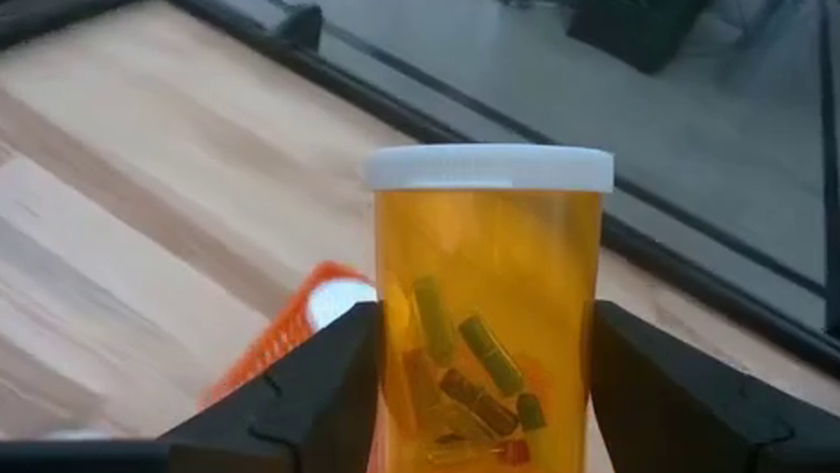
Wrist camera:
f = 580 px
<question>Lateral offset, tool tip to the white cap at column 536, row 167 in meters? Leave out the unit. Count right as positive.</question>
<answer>0.006</answer>
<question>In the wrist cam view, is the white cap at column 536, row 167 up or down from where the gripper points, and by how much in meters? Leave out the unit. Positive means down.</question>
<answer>-0.033</answer>
